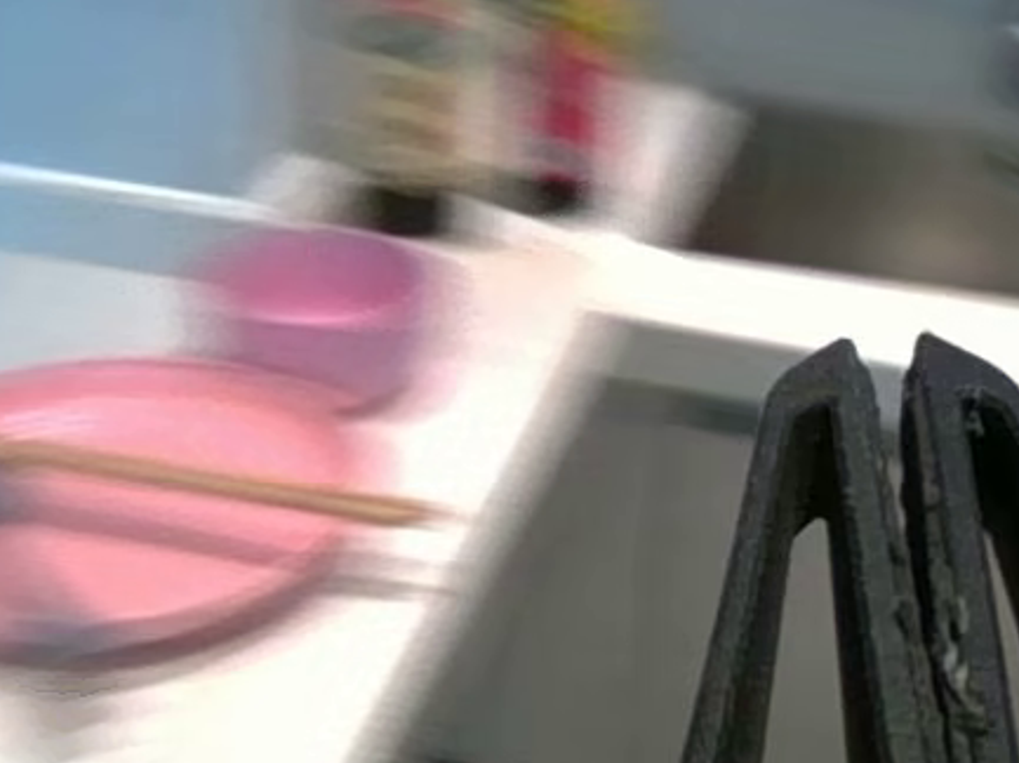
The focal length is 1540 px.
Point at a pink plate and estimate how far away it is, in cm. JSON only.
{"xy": [177, 564], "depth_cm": 59.6}
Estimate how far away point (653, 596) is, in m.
0.93
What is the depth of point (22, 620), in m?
0.55
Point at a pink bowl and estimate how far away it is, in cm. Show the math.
Location: (314, 288)
Edges: (199, 289), (423, 334)
Size in pixels = sqrt((423 - 199)^2 + (334 - 289)^2) = 228 px
True size: about 10.8 cm
Depth = focal length * true size / size in pixels = 1540 * 10.8 / 228 = 72.9 cm
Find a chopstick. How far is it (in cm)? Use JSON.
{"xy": [323, 500], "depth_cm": 62.7}
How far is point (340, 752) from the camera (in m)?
0.52
